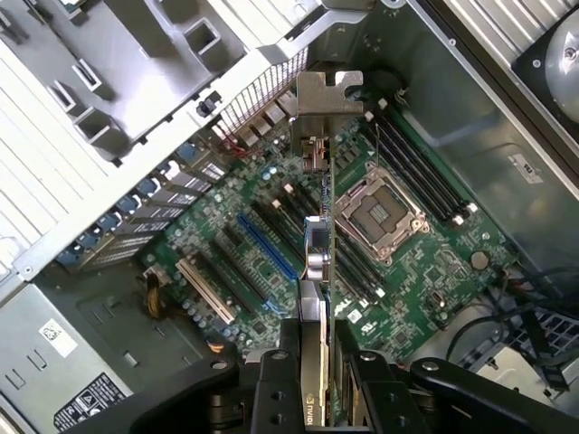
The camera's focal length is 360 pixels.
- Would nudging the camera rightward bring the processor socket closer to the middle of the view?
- Yes
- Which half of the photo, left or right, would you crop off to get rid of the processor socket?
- Right
